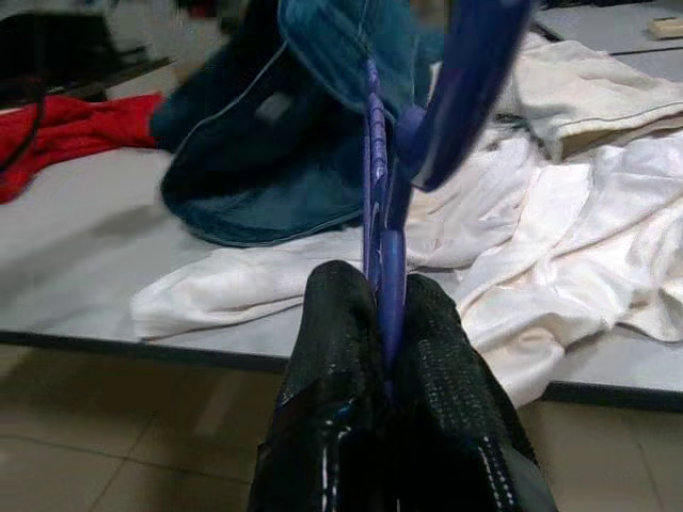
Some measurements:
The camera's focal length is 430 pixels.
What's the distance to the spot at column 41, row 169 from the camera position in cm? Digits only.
61.8
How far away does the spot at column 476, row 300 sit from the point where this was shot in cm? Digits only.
23.4
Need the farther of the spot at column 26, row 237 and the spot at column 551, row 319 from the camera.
spot at column 26, row 237
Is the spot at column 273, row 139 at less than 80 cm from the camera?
yep
